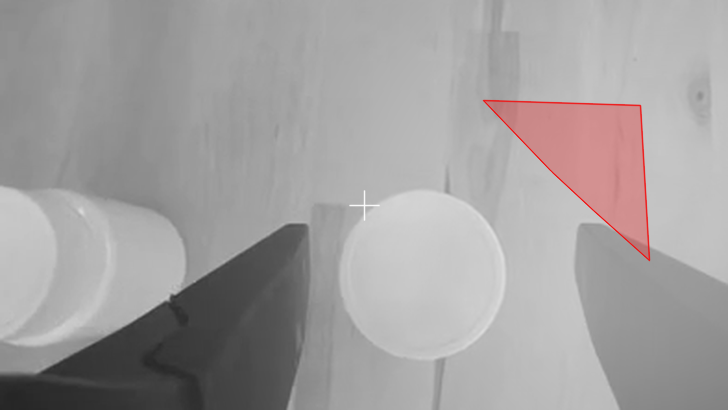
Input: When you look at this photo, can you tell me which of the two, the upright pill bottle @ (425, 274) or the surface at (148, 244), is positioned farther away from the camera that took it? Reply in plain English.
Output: Of the two, the upright pill bottle @ (425, 274) and the surface at (148, 244), the farther is the surface at (148, 244).
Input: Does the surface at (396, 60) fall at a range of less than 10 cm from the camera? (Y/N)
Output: N
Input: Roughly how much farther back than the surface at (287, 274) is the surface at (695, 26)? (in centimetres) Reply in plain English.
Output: The depth gap between the surface at (287, 274) and the farther surface at (695, 26) is 11 cm.
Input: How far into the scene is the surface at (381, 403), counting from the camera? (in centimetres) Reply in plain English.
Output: From the viewpoint of this photo, the surface at (381, 403) is 19 cm away.
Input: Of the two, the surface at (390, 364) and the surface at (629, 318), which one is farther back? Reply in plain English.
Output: Of the surface at (390, 364) and the surface at (629, 318), the camera is farther from the surface at (390, 364).
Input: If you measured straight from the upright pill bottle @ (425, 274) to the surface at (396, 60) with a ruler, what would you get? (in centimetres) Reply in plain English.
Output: The estimated distance from the surface at (396, 60) to the upright pill bottle @ (425, 274) is 10 cm.
